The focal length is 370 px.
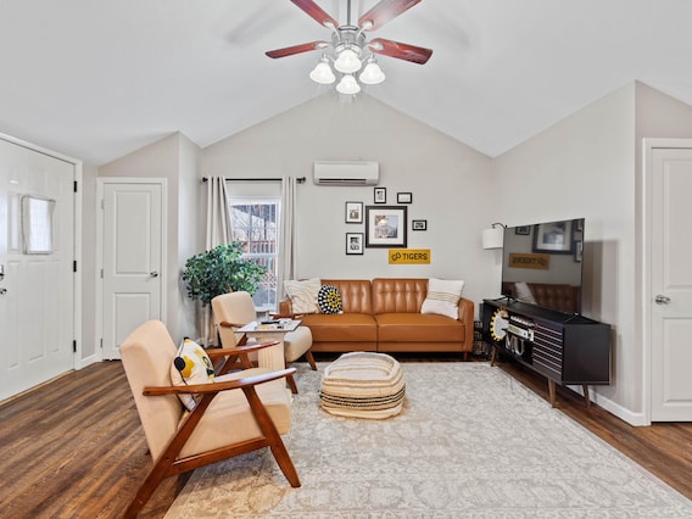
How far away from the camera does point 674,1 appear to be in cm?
208

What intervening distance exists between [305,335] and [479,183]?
126 inches

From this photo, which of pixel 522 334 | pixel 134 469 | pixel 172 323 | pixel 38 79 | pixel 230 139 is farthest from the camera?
pixel 230 139

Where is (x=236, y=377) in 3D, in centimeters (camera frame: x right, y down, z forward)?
(-65, 71, 225)

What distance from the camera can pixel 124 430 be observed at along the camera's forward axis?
8.45 ft

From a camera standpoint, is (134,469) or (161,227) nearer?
(134,469)

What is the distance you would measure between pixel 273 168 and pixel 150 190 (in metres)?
1.53

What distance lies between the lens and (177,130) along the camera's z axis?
13.9ft

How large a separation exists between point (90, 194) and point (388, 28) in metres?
3.50

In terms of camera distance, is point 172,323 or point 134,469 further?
point 172,323

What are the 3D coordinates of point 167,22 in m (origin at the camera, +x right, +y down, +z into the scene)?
(-1.30, -1.73, 2.74)

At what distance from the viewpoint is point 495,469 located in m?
2.06

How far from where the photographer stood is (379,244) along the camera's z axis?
504cm

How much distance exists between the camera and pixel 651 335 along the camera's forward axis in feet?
8.67

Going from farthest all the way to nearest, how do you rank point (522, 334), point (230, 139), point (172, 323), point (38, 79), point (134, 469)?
point (230, 139)
point (172, 323)
point (522, 334)
point (38, 79)
point (134, 469)

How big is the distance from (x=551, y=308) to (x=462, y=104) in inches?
92.6

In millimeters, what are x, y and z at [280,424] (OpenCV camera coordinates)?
(-340, 863, 1957)

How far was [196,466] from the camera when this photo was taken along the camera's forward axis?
5.80 feet

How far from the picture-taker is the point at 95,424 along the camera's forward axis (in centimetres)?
267

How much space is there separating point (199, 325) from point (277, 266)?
1.23 metres

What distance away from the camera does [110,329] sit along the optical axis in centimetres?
420

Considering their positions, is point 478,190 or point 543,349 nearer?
point 543,349

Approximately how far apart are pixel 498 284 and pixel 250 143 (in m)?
3.80
